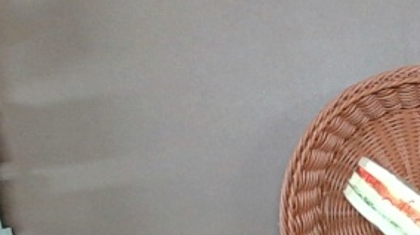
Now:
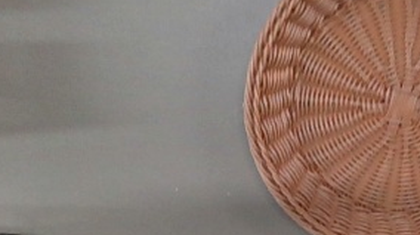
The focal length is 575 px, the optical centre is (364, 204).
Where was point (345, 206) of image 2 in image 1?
out of view
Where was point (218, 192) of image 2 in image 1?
out of view
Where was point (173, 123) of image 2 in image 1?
out of view
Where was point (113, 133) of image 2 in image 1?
out of view
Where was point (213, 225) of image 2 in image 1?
out of view
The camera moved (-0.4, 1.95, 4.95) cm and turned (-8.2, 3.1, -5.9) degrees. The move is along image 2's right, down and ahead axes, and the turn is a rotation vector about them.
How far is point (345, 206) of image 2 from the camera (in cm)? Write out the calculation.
In image 1: out of view, so can't triangulate
Depth: about 57.9 cm
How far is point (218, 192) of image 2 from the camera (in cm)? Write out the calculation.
In image 1: out of view, so can't triangulate
Depth: about 59.1 cm
